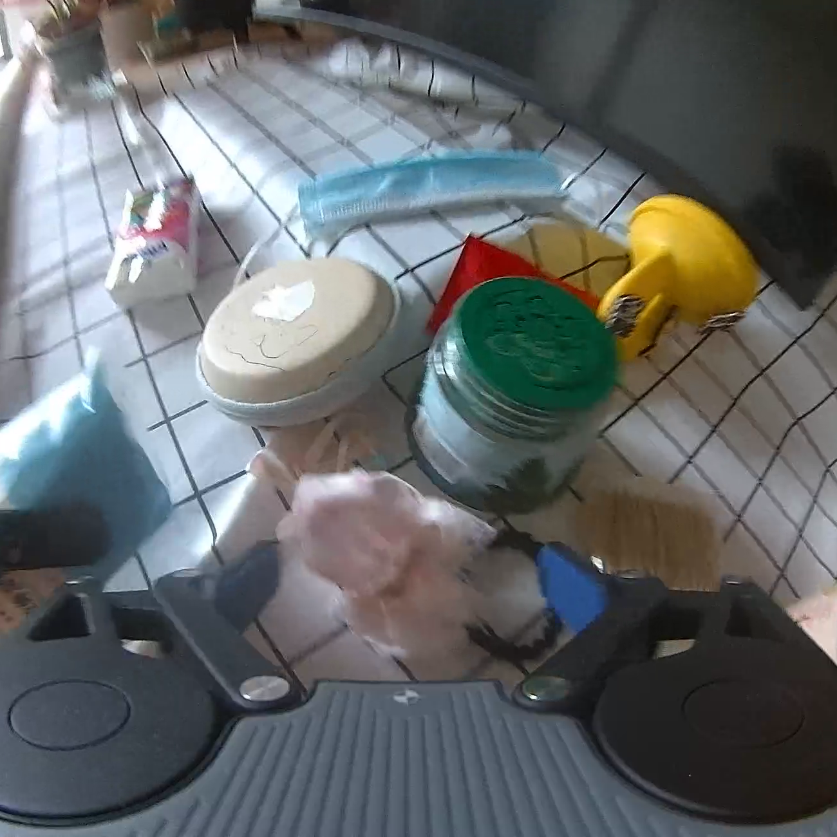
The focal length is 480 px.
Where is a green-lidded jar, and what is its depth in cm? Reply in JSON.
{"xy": [523, 364], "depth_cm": 15.5}
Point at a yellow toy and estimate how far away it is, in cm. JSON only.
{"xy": [691, 272], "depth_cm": 21.6}
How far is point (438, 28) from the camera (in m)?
0.299
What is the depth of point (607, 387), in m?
0.153
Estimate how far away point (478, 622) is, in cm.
18.8
